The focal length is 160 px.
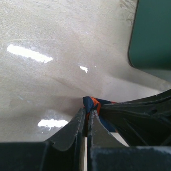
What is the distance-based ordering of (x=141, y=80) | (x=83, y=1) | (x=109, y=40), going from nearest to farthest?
(x=83, y=1), (x=109, y=40), (x=141, y=80)

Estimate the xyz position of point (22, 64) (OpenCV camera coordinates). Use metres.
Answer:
(-0.061, -0.020, 0.156)

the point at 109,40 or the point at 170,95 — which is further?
the point at 109,40

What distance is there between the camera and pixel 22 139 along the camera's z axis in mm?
162

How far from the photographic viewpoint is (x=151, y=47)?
194mm

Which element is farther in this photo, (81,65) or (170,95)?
(81,65)

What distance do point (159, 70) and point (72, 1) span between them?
0.138 metres

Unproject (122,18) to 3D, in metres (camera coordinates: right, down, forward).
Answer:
(0.053, -0.096, 0.220)

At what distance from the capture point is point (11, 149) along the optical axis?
34mm

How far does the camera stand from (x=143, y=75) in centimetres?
25.6

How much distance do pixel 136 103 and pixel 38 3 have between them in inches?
5.72

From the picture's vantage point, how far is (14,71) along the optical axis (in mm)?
153

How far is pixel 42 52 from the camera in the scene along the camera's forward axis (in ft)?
0.541

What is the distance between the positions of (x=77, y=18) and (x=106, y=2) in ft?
0.174

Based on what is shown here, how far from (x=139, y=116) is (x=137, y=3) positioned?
0.180 m

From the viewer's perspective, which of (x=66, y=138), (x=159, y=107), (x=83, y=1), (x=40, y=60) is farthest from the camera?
(x=83, y=1)

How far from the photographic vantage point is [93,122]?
0.346 feet

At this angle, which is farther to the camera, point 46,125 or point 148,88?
point 148,88

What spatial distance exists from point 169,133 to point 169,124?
0.49 inches

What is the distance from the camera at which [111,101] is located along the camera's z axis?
0.706ft

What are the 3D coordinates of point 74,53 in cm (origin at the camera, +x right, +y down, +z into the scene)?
(-1.3, -3.7, 18.5)

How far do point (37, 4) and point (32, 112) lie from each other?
0.358 ft

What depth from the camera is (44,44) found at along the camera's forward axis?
0.544 feet
